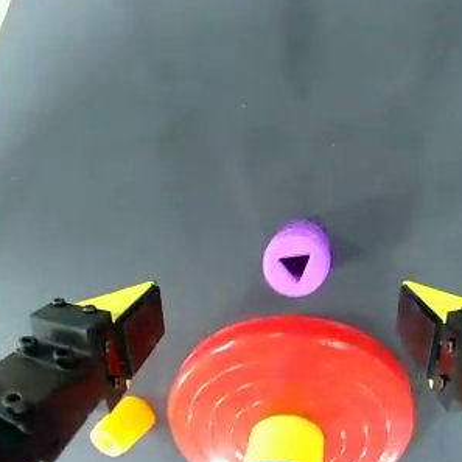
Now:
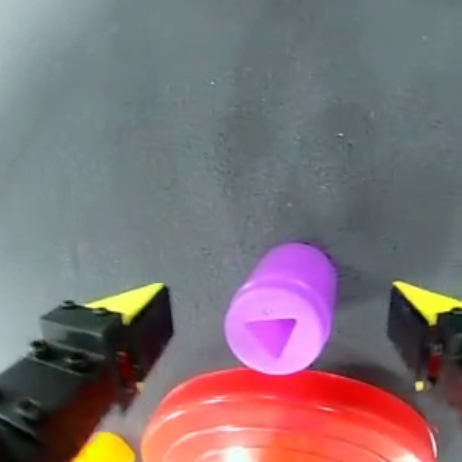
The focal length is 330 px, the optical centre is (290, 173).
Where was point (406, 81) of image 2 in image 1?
[383, 99]
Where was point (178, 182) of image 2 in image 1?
[196, 179]
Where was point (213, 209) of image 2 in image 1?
[227, 201]
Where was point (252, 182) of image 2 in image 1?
[260, 179]
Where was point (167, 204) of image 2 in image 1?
[186, 197]
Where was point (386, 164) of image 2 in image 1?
[367, 164]
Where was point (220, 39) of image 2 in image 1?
[232, 61]
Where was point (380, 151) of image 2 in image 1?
[362, 154]
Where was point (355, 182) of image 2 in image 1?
[343, 179]
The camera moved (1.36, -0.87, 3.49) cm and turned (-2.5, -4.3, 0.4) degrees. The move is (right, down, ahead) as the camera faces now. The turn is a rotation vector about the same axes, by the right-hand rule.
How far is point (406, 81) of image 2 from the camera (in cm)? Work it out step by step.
Same point in image 1: (383, 99)
Lens distortion: too large to triangulate
Depth ≈ 13.4 cm
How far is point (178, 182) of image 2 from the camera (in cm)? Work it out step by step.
Same point in image 1: (196, 179)
Lens distortion: too large to triangulate
Depth ≈ 14.8 cm
